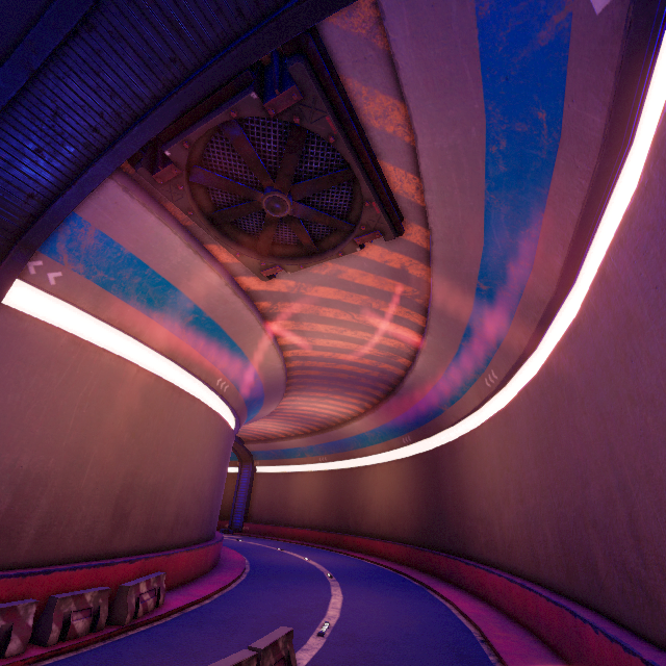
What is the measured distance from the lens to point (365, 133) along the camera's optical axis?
8656 millimetres

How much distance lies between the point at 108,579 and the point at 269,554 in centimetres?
1929

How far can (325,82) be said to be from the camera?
708cm

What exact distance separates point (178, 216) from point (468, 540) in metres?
20.9

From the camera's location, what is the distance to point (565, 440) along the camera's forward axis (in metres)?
9.37

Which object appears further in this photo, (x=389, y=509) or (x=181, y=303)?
(x=389, y=509)

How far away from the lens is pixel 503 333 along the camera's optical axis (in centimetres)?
1240

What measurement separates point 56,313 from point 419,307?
535 inches

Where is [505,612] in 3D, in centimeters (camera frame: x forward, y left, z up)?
(1291, -667, -1083)

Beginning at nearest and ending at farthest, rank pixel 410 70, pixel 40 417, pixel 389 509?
pixel 410 70 < pixel 40 417 < pixel 389 509

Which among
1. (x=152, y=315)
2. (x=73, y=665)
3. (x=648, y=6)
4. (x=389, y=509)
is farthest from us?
(x=389, y=509)

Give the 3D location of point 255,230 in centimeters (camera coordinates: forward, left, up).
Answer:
(1147, 267, 353)

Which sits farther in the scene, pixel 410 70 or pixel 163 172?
pixel 163 172

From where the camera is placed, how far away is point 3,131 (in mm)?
7797

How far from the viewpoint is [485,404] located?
1733 centimetres

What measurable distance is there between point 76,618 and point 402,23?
48.7 ft

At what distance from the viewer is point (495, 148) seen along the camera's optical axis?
7.16 meters

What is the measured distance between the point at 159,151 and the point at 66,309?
6.06m

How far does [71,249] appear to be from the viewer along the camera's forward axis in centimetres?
1012

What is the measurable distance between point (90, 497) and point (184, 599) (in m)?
5.14

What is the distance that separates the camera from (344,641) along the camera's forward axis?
948cm

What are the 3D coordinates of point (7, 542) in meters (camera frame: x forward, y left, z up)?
(8.60, 8.40, -5.42)

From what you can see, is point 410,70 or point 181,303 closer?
point 410,70
